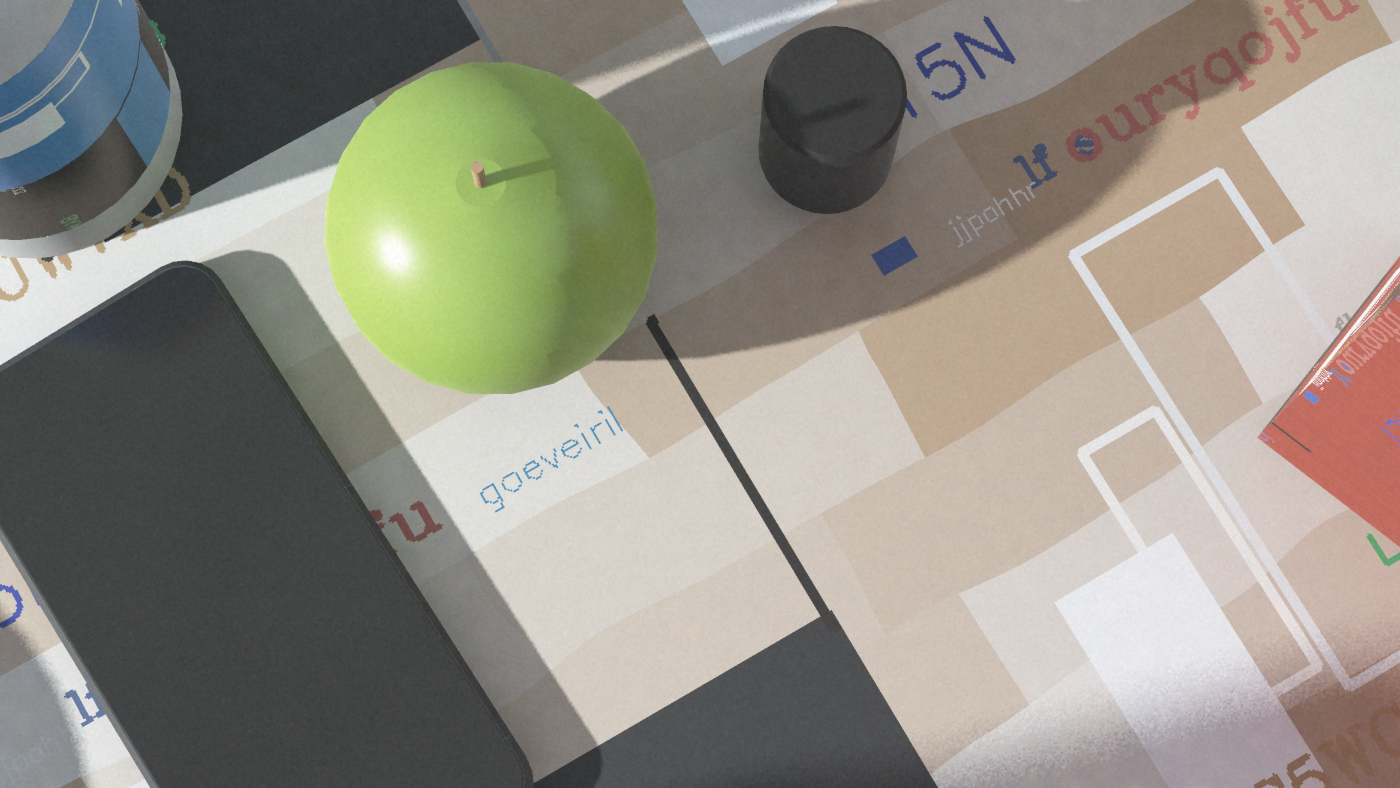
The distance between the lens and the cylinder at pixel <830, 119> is 56.6 cm.
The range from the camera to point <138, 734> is 56.6 cm.
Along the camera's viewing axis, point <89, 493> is 57.8 cm out.
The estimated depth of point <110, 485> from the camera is 57.9 cm.
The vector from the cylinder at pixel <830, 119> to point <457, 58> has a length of 9.7 cm.
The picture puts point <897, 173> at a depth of 60.5 cm.
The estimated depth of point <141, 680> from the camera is 56.9 cm.
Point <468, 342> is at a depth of 54.2 cm.
